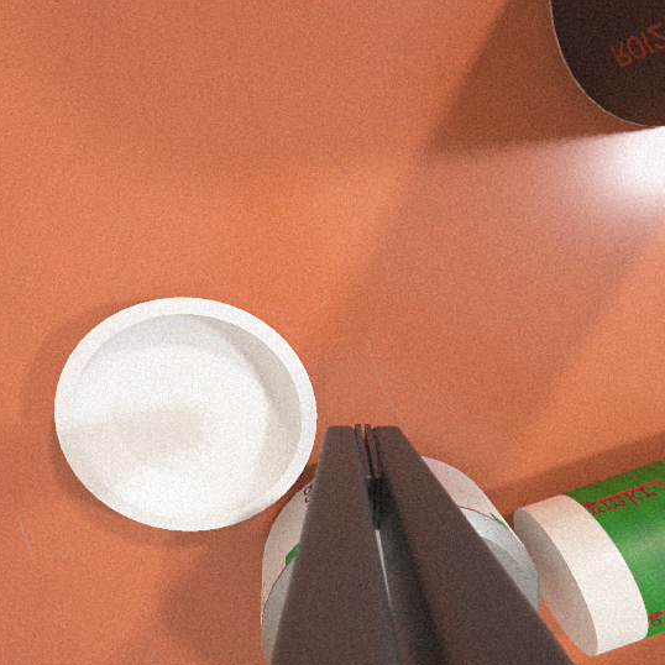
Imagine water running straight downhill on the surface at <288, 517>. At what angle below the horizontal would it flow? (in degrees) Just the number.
90
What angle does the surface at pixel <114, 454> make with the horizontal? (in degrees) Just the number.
37
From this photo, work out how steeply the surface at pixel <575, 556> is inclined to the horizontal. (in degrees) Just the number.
59
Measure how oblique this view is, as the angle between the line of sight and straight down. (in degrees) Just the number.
17
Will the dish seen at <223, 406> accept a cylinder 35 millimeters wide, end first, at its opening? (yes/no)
Yes.
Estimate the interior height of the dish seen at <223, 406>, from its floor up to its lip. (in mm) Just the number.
9
